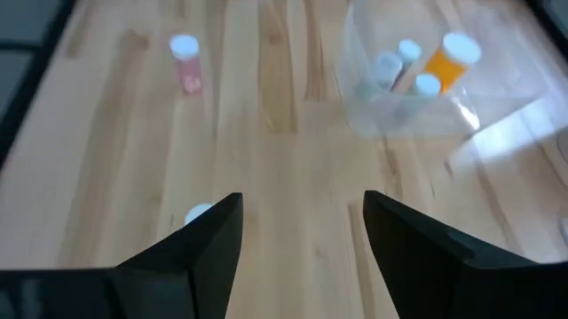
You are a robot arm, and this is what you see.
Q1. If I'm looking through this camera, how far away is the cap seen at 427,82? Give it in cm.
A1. 28.7 cm

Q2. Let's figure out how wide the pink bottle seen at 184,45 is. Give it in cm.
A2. 2.3 cm

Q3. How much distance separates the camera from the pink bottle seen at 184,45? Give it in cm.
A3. 27.7 cm

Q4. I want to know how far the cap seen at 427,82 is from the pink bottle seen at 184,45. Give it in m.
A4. 0.242 m

